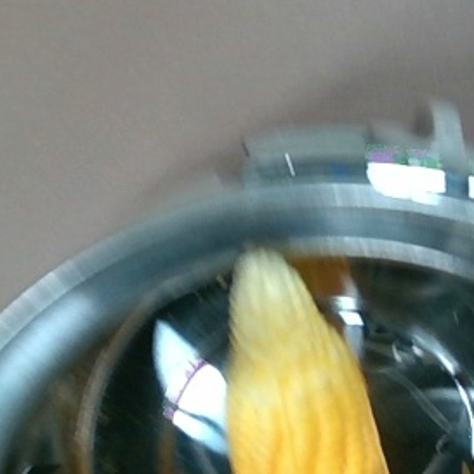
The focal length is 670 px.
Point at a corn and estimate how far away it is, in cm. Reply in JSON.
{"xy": [309, 467], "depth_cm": 16.8}
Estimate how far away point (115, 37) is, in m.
0.29
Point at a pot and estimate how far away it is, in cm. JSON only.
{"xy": [14, 329], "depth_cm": 15.4}
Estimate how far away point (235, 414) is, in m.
0.17
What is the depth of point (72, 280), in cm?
15.5
